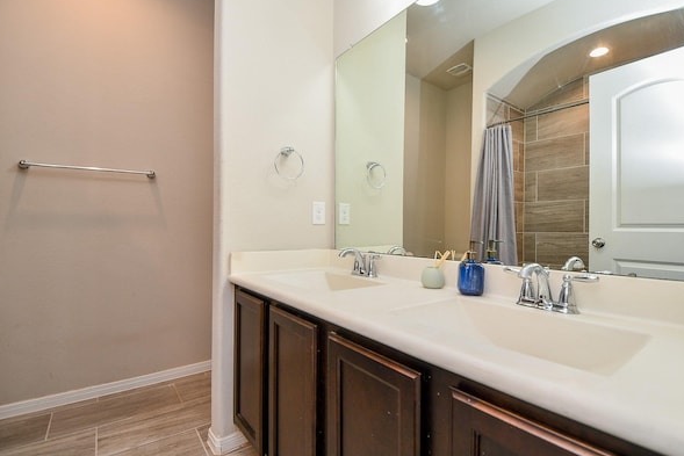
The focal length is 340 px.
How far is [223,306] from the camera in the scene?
5.15 ft

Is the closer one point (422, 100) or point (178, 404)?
point (422, 100)

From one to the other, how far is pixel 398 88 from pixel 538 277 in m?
1.06

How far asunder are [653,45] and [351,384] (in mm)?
1113

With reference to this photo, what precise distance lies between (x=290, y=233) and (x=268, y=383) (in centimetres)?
73

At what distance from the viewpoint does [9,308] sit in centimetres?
186

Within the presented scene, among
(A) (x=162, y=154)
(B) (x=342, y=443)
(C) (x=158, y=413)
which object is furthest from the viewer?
(A) (x=162, y=154)

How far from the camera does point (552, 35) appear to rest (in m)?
0.99

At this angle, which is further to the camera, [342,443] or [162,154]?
[162,154]

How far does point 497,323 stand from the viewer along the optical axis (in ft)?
3.03

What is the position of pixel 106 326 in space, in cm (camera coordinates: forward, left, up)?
(210, 142, -60)

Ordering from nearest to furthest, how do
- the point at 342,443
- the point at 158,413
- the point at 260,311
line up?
1. the point at 342,443
2. the point at 260,311
3. the point at 158,413

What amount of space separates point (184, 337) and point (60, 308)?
0.70 meters

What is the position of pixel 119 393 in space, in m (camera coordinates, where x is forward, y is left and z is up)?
(2.10, 1.34, -1.00)

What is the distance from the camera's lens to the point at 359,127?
1.77 m

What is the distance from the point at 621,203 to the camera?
2.80 feet

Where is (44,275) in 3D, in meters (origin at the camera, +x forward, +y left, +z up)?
(1.93, 1.65, -0.26)

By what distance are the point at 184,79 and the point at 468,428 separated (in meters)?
2.53

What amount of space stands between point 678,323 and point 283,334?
1.03 metres

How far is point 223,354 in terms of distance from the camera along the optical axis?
5.19ft

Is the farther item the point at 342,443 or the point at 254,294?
the point at 254,294

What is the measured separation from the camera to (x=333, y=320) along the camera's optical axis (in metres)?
0.86

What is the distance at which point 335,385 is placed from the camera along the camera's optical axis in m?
0.88
